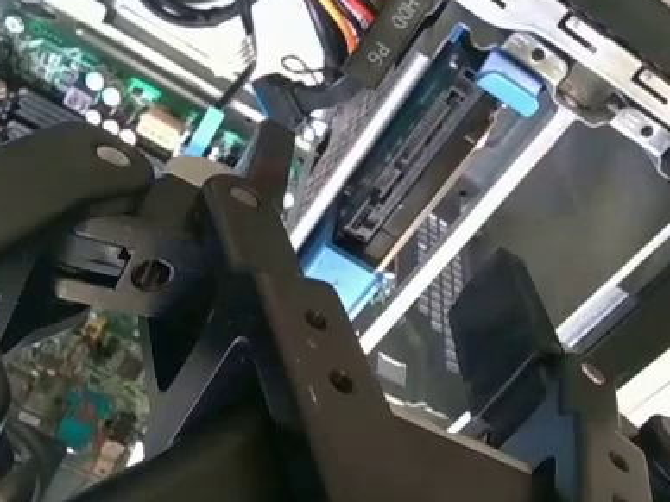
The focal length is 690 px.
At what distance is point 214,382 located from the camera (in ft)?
0.31

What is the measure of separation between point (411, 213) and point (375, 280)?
2.4 centimetres

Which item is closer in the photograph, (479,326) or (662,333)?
(479,326)

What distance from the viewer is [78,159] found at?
9.8cm

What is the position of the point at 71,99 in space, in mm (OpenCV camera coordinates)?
(-126, -73, 331)

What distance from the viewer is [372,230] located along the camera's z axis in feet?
0.67

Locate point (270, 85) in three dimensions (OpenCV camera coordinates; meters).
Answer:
(-0.025, -0.066, 0.270)

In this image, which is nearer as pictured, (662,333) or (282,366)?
(282,366)

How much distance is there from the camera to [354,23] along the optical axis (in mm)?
150

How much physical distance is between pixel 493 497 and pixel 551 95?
119 millimetres

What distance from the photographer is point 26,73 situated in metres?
0.34

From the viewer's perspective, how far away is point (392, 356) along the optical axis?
0.25 meters

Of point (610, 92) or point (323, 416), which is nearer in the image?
point (323, 416)

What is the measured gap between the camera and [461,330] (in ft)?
0.50

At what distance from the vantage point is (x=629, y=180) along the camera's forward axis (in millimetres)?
224

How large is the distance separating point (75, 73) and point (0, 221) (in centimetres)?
27.7

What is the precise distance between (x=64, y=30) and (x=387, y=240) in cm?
21.5

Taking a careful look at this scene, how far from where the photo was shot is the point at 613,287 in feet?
0.62

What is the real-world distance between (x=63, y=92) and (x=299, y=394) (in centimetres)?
30.7

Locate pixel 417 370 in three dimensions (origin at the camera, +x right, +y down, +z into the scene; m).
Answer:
(0.030, 0.044, 0.250)

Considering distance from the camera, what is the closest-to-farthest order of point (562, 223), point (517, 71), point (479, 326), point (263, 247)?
1. point (263, 247)
2. point (479, 326)
3. point (517, 71)
4. point (562, 223)

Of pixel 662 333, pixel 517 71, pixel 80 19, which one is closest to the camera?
pixel 517 71

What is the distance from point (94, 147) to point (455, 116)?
105 mm
